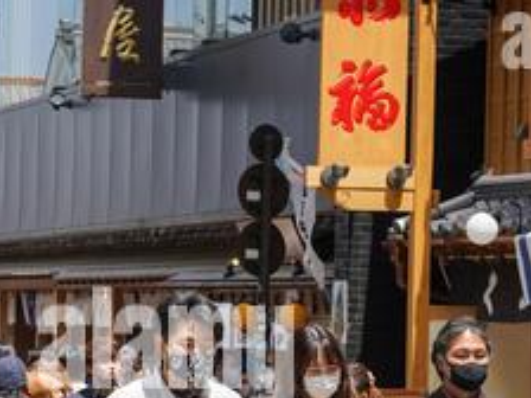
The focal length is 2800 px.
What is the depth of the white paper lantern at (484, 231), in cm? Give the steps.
Endpoints: (482, 211), (482, 246)
Actual size ≈ 24.6 cm
Apparent size = 246 - 211 = 35 px
Distance = focal length * actual size / apparent size = 2800 * 24.6 / 35 = 1968.0 cm
